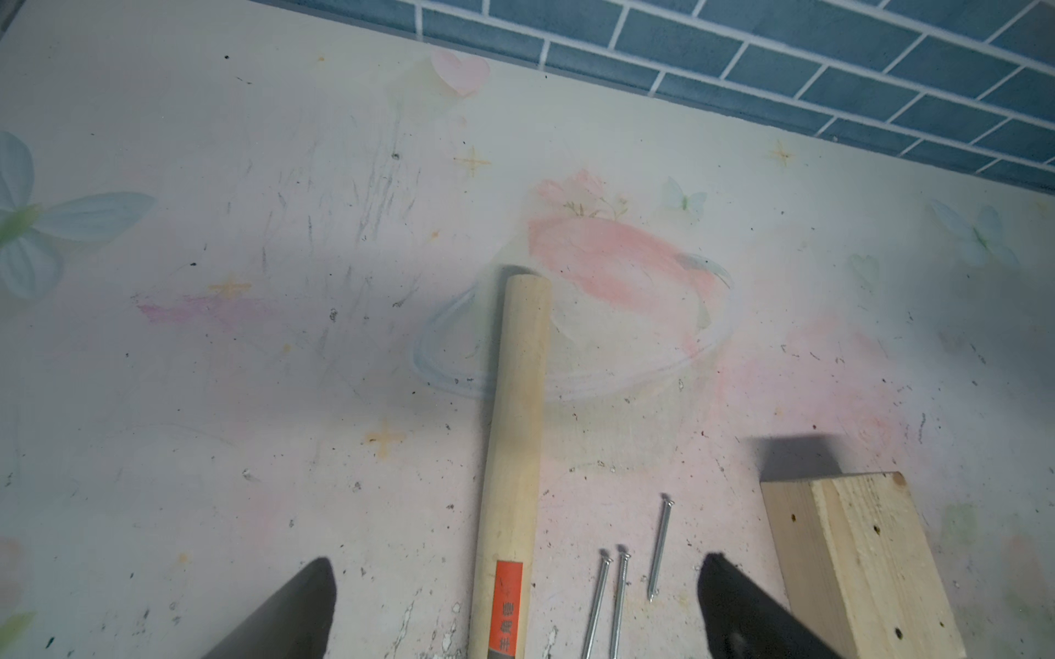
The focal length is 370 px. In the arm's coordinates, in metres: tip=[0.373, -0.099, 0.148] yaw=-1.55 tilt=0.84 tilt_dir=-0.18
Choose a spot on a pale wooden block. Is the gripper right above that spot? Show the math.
Pale wooden block: pixel (862, 582)
Spot straight below the gripper: (464, 525)
Offset right in the image ~ 0.234 m
Offset up in the image ~ -0.030 m
Image right, in the arm's axes = (cos(yaw), sin(yaw)) = (cos(-1.55), sin(-1.55)) = (0.021, -1.000)
Image up, in the arm's axes = (-sin(yaw), cos(yaw)) = (1.000, 0.021)
Move = offset right * image right + offset up * image up = 0.234 * (0.021, -1.000) + (-0.030) * (1.000, 0.021) = (-0.025, -0.235) m
Goal = tip + move = (0.373, -0.099) + (-0.025, -0.235) = (0.348, -0.334) m
Length of the move = sqrt((-0.025)**2 + (-0.235)**2) = 0.236 m
Lined up (within 0.02 m)? 0.236 >= 0.02, so no
